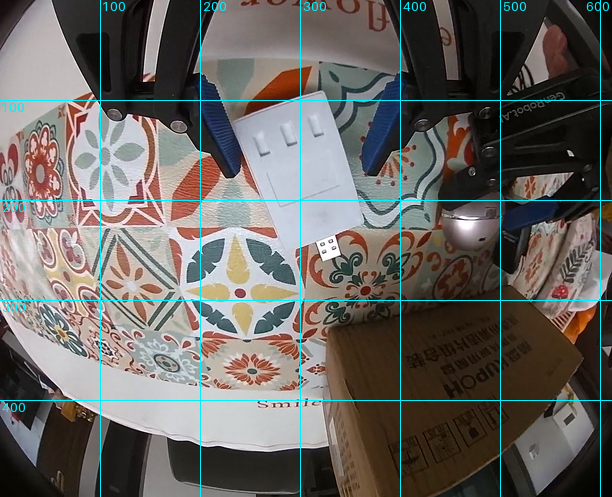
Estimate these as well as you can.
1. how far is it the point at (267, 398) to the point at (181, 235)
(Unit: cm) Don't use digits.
Twenty-one centimetres.
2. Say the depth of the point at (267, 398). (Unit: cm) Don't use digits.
Twenty-two centimetres.
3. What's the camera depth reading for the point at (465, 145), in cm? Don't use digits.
Thirteen centimetres.
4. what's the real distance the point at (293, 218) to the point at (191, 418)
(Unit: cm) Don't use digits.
Thirty-five centimetres.
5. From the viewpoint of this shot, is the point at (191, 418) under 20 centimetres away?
Nope.
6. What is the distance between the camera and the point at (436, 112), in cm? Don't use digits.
Six centimetres.
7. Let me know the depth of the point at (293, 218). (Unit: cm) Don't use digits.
Twelve centimetres.
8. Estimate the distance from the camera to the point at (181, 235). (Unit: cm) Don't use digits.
Fourteen centimetres.
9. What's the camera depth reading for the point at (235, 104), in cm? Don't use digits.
Eleven centimetres.
